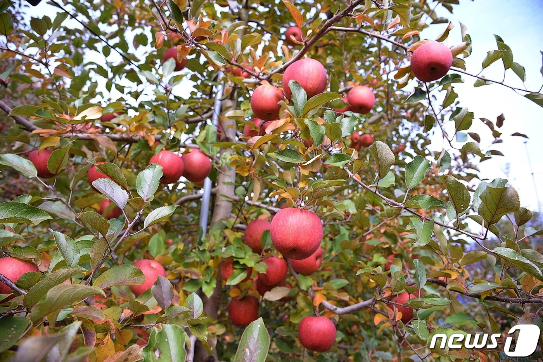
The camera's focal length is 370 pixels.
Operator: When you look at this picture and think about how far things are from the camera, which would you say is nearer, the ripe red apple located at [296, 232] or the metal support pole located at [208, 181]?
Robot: Pretty sure it's the ripe red apple.
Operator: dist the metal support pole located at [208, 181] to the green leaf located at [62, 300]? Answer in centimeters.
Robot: It comes to 80.0 centimeters.
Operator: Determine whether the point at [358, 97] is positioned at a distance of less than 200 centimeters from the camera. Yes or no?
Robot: Yes
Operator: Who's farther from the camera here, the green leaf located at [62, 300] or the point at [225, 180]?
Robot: The point at [225, 180] is the more distant one.
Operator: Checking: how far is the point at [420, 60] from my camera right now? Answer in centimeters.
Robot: Around 75.4 centimeters.
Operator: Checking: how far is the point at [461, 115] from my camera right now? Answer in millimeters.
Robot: Estimated at 769 millimeters.
